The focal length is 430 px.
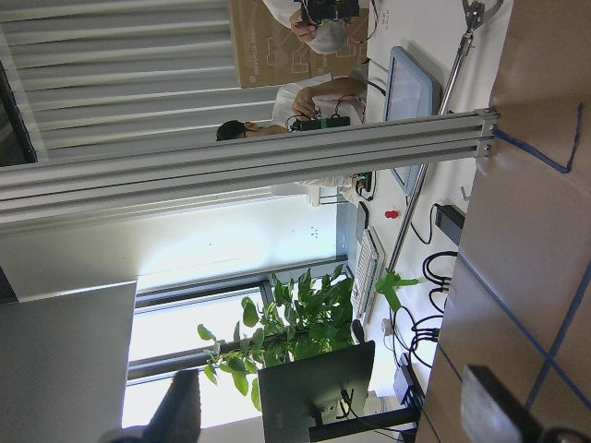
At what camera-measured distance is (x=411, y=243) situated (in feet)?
3.688

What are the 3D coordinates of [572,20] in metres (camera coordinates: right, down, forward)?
(0.297, -0.217, 0.461)

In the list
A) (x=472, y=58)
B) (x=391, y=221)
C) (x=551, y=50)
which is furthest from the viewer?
(x=391, y=221)

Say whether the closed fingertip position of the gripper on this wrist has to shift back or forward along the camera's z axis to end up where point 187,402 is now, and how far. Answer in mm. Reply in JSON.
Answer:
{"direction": "back", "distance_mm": 31}

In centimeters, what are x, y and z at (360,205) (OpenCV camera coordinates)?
(21.4, -5.5, 145.9)

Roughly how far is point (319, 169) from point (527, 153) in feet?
0.891

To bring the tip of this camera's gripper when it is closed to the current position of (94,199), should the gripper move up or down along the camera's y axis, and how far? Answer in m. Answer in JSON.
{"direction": "up", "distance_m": 0.084}

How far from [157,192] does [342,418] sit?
103.5 centimetres

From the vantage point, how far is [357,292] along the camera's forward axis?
62.01 inches

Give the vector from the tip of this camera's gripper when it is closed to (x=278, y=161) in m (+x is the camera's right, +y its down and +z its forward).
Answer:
(-0.036, -0.136, 0.394)

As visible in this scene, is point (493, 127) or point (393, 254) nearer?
point (493, 127)

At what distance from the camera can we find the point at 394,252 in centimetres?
102.5

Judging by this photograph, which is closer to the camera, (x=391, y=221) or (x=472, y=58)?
(x=472, y=58)

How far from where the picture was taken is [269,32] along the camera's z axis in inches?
109.18

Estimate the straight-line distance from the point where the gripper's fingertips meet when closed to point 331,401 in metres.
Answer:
1.155

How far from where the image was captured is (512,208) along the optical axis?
0.603 m

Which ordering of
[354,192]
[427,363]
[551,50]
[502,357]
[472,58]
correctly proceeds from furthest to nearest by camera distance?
1. [354,192]
2. [427,363]
3. [472,58]
4. [502,357]
5. [551,50]

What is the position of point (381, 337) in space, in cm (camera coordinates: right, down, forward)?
(28.7, 39.5, 146.3)

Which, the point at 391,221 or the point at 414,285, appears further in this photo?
the point at 391,221

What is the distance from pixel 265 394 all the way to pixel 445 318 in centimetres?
52.4

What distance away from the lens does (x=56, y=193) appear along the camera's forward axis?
0.507 metres

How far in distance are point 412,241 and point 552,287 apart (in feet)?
1.856

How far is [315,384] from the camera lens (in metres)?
1.144

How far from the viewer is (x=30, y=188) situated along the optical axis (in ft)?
1.627

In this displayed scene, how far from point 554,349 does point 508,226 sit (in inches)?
6.87

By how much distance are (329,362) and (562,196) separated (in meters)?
0.752

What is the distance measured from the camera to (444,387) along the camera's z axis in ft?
2.951
